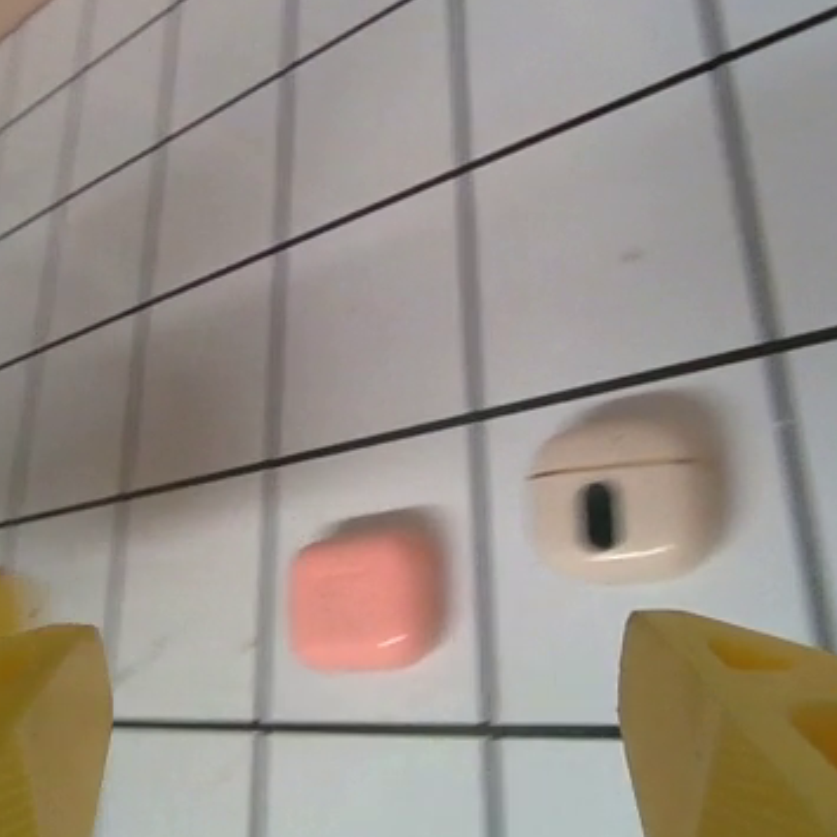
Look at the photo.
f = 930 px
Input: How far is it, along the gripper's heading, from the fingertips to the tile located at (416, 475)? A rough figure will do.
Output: ~8 inches
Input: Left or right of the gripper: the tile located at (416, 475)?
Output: Right
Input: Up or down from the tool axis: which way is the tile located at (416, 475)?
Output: Down
